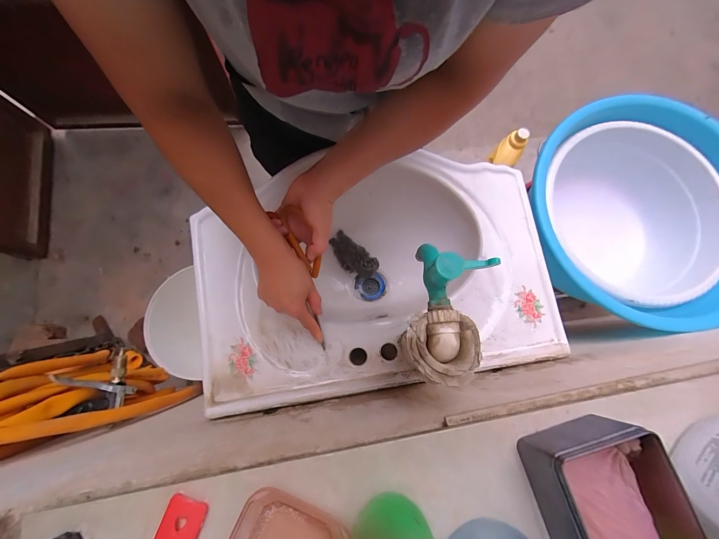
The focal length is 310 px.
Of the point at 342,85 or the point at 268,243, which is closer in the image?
the point at 342,85

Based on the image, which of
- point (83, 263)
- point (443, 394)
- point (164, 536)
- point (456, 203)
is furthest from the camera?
point (83, 263)

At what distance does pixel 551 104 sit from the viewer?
1537 mm

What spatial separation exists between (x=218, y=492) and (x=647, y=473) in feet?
1.143

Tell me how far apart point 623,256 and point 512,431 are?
0.714 meters

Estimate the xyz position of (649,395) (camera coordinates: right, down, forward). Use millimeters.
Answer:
(288, 125, 304)

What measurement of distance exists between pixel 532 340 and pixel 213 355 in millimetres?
515

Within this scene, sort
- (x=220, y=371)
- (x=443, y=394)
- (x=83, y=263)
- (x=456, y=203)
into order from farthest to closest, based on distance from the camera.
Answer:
(x=83, y=263) > (x=456, y=203) > (x=220, y=371) > (x=443, y=394)

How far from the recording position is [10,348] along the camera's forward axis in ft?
3.723

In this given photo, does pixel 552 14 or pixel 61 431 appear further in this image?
pixel 61 431

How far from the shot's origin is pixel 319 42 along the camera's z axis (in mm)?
246

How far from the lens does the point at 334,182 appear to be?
0.404m

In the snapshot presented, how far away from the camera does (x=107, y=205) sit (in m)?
1.392

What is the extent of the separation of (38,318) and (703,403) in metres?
1.871

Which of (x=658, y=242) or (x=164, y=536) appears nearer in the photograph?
(x=164, y=536)

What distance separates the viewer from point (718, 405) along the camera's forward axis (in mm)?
291

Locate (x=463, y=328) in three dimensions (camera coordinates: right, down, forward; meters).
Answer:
(0.112, 0.064, 0.333)

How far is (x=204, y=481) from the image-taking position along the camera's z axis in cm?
26.5

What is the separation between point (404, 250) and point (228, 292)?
1.121 ft

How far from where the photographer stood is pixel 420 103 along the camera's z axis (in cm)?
35.8

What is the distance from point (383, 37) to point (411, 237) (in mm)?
417

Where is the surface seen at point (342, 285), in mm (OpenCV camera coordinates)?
(-37, 34, 648)

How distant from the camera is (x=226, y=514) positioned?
257mm
